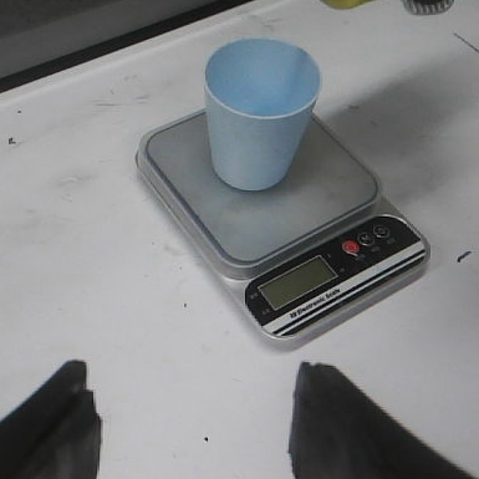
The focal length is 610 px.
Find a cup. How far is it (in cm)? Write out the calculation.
Position in the image: (260, 81)
Edges: (263, 39), (263, 188)
Apparent size = 188 − 39 = 149 px
Actual size ≈ 9.9 cm
Distance from the camera = focal length × actual size / apparent size = 610 × 9.9 / 149 = 40.5 cm
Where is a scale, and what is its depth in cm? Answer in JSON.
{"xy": [310, 249], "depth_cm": 43.1}
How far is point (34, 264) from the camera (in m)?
0.446
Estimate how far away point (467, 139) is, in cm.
53.1
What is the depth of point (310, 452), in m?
0.109
